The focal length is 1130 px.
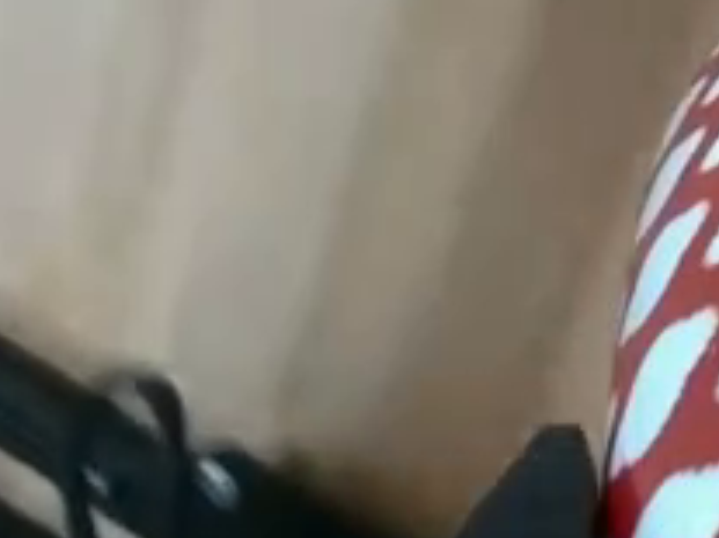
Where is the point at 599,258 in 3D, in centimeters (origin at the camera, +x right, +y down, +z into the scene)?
(5.5, -0.2, 25.4)

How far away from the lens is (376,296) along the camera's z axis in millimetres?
287

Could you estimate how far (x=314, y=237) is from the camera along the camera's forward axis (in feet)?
0.961

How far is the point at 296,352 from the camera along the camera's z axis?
0.304 m

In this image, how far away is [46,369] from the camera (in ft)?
1.141

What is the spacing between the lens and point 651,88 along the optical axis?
239 millimetres

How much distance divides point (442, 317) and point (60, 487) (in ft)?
0.430

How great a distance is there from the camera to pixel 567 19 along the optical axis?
245mm

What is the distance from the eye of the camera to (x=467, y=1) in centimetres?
25.6

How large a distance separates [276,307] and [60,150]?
78 mm

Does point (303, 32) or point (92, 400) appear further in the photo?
point (92, 400)

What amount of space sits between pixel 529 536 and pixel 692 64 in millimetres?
176

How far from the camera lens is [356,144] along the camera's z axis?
0.280m

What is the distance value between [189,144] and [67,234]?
0.173ft

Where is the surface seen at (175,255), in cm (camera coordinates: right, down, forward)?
(-4.8, -0.4, 31.7)

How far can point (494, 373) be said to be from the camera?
0.275m

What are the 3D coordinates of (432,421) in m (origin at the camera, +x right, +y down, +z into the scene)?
(0.019, 0.039, 0.287)

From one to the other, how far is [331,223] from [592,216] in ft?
0.228

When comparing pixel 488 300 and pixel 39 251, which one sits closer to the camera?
pixel 488 300

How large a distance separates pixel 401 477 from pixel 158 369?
7.9 cm
